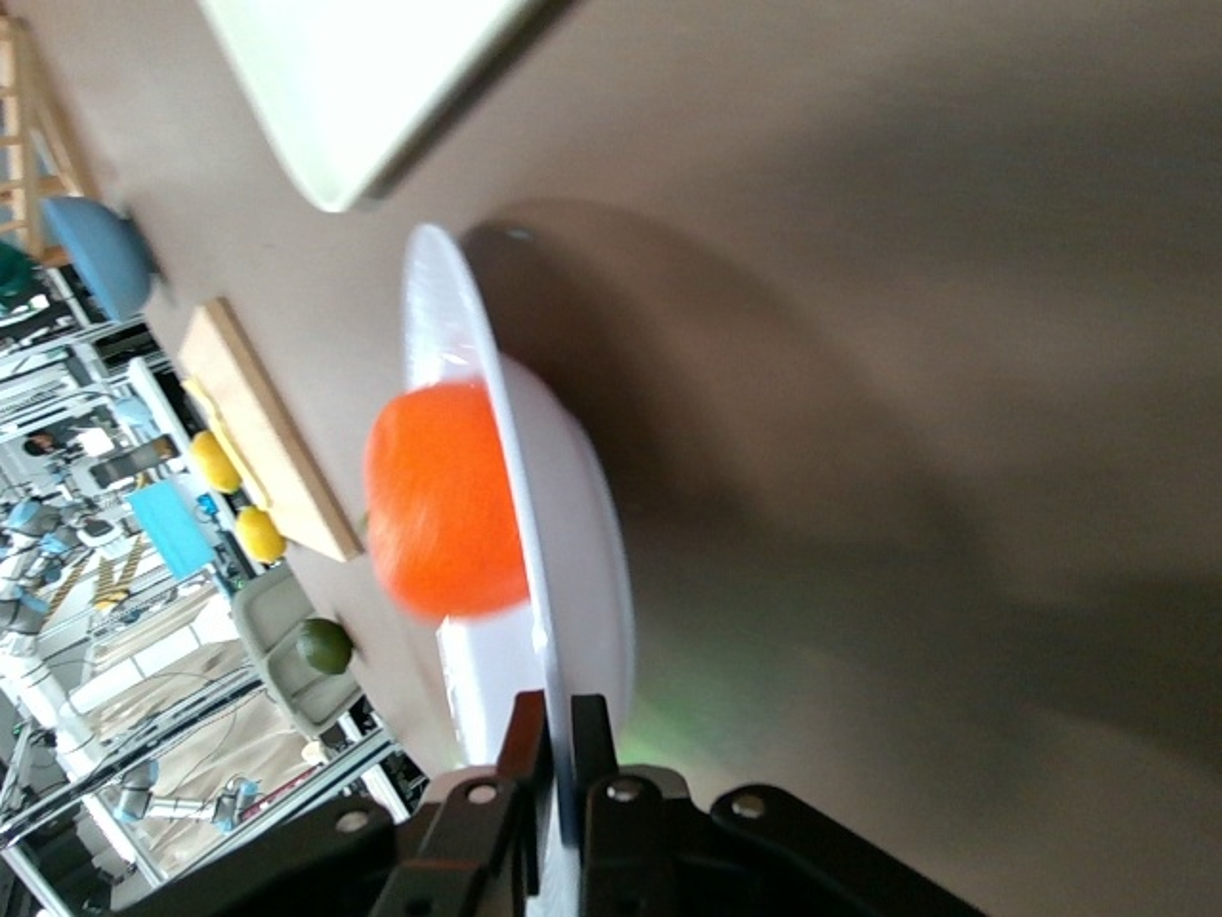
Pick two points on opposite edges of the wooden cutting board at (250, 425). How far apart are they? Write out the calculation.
Physical span ≈ 24.0 cm
Edges: (192, 319), (321, 553)
Apparent span = √((321 - 192)² + (553 - 319)²) = 267 px
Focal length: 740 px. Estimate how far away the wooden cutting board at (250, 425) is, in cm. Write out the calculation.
Depth = focal length · physical span / apparent span = 740 · 24.0 / 267 = 66.5 cm
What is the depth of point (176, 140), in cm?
45.5
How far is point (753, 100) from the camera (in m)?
0.136
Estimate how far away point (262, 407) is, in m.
0.590
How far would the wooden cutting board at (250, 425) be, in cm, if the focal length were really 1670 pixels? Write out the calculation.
Depth = focal length · physical span / apparent span = 1670 · 24.0 / 267 = 150.1 cm
